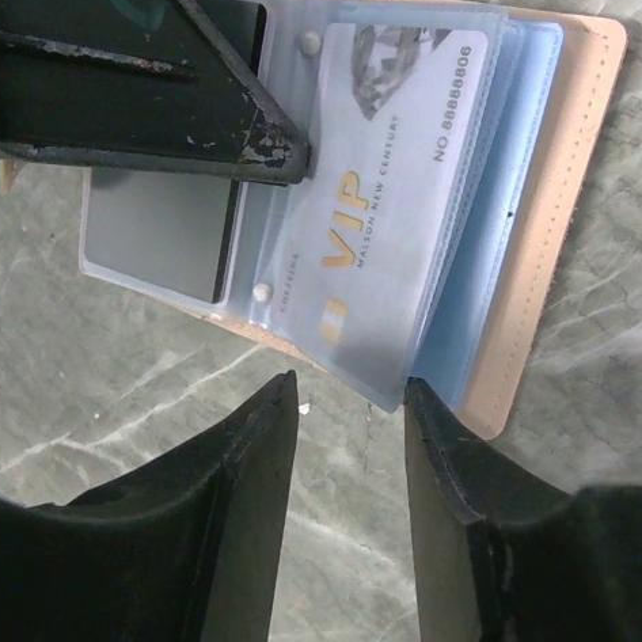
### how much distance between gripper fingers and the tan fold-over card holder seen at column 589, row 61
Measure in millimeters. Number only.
95

